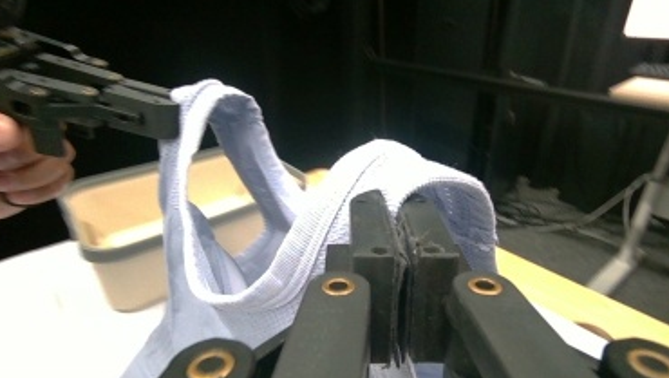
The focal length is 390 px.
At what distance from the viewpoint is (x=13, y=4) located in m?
0.232

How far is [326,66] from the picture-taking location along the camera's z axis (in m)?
1.475

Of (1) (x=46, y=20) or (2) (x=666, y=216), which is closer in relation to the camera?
(1) (x=46, y=20)

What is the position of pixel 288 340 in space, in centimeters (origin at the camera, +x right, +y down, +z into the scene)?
(-0.7, 2.2, 5.7)

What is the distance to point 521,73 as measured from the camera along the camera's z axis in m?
1.545

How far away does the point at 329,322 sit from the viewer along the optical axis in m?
0.061

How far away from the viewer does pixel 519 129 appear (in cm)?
159.3

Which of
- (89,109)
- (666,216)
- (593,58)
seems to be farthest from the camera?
(593,58)

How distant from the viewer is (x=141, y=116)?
0.780 feet

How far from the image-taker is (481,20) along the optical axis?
1.414 meters

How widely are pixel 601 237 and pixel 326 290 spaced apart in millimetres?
2043

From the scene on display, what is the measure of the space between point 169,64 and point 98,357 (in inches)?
35.34

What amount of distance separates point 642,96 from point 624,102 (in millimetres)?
92

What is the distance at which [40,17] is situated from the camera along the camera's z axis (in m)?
0.875

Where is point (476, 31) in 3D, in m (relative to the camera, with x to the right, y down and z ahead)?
(0.529, -0.584, 1.440)

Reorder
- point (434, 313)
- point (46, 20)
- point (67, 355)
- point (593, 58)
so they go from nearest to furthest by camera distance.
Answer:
point (434, 313)
point (67, 355)
point (46, 20)
point (593, 58)

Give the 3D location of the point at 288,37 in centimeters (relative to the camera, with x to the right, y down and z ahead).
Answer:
(-15.0, -50.3, 131.9)

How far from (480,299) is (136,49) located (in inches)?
45.43

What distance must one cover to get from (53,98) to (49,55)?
1.51 inches

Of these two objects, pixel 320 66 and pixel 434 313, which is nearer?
pixel 434 313

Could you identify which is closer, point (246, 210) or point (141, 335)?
point (141, 335)

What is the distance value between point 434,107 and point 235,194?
45.11 inches

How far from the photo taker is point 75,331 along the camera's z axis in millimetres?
413
